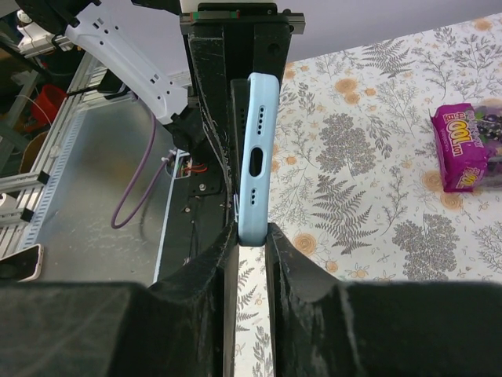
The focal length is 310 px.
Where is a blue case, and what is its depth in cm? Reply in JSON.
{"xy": [263, 93], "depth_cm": 12.0}
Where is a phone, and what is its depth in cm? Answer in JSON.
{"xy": [21, 266], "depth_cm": 65.1}
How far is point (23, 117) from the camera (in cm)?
232.5
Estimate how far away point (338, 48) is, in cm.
76.8
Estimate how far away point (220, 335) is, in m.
0.07
